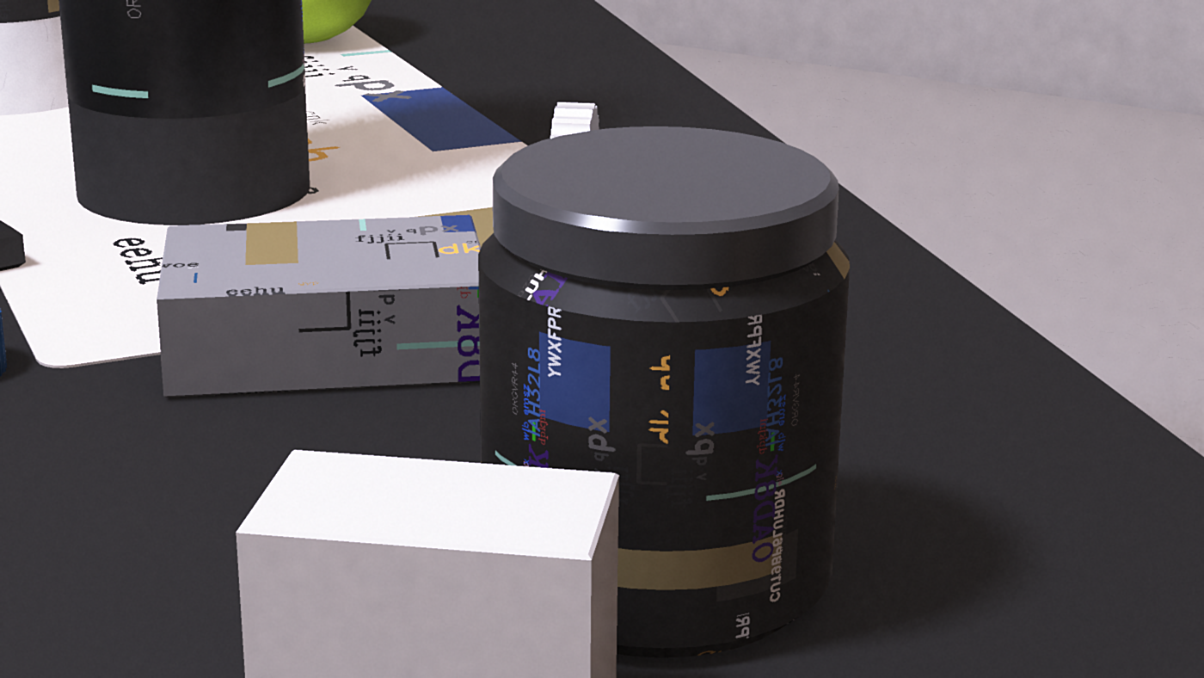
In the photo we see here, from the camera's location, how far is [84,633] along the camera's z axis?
46.5 cm

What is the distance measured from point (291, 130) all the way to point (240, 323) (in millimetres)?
183

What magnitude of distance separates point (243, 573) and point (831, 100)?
3.918 metres

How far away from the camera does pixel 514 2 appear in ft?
3.609

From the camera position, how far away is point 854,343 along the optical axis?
25.09 inches

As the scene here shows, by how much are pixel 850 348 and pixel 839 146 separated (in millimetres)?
3325

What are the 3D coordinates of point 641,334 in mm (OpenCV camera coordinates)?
(8, -1, 423)

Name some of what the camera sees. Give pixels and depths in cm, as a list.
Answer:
- box [319, 305]: 58.6 cm

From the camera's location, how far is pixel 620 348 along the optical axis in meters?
0.425

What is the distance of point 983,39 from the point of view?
14.195ft

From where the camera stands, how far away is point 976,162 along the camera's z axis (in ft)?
12.558

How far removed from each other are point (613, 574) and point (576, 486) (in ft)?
0.073

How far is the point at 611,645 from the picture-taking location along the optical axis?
0.427 meters

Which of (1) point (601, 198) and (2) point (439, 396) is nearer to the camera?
(1) point (601, 198)

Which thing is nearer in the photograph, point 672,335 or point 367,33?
point 672,335

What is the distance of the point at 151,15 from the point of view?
0.708 meters

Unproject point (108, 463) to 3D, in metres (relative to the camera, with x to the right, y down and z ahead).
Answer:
(-0.134, 0.034, 0.550)

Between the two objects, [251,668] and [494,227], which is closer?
[251,668]
